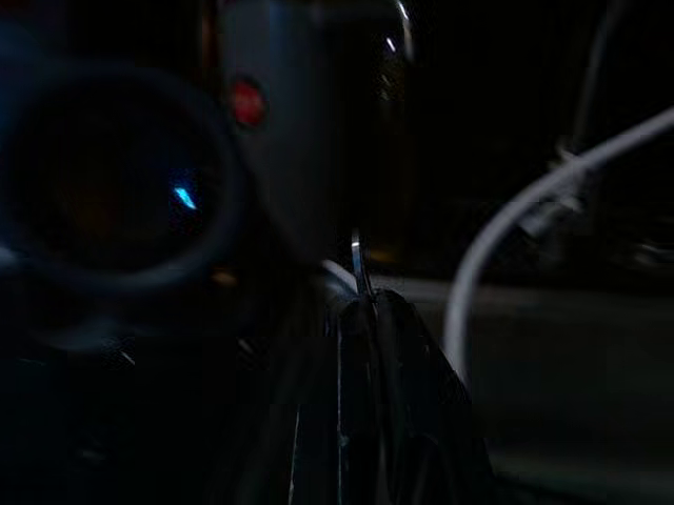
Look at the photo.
please estimate depth for pixel 371,433
a. 41 mm
b. 67 mm
=> b. 67 mm
how far apart pixel 318,284 and pixel 381,472
a. 913 mm
b. 415 mm
=> b. 415 mm
Camera distance of pixel 381,472?
a. 21 mm
b. 38 mm
c. 67 mm
d. 118 mm
=> c. 67 mm
Next, the distance between pixel 371,433 and pixel 363,355.
a. 87 mm
b. 16 mm
c. 28 mm
d. 50 mm
=> b. 16 mm
Can you tell if pixel 310,410 is closer to the camera than pixel 318,284?
a. Yes
b. No
=> a. Yes
